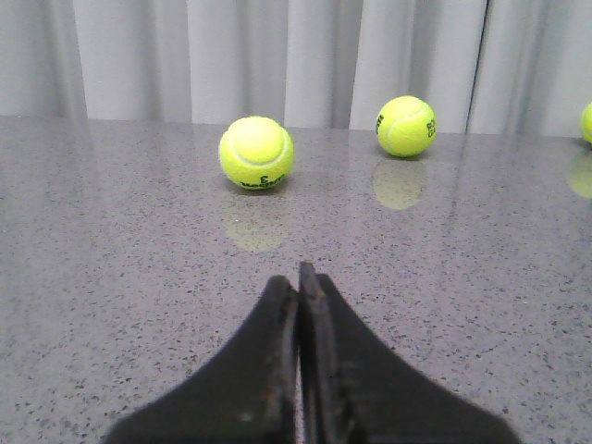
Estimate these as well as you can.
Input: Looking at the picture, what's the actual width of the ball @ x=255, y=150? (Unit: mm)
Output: 62
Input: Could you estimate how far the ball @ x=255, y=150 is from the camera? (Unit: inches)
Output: 14.6
